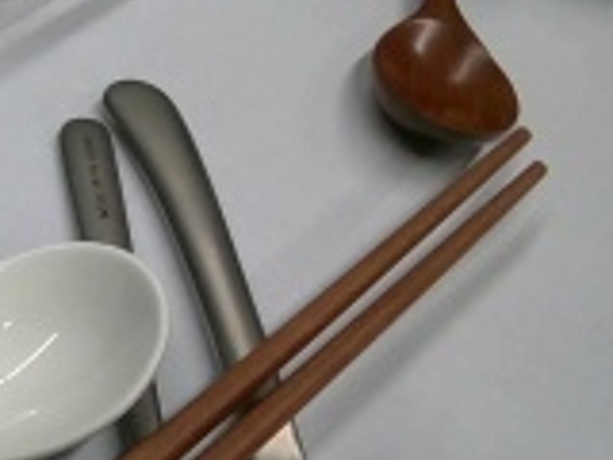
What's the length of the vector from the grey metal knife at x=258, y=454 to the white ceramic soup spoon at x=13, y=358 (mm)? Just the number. 49
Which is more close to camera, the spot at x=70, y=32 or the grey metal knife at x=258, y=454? grey metal knife at x=258, y=454
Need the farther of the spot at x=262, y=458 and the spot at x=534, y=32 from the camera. spot at x=534, y=32
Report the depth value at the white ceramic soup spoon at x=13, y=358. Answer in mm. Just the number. 146
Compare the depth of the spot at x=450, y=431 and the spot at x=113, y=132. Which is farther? spot at x=113, y=132
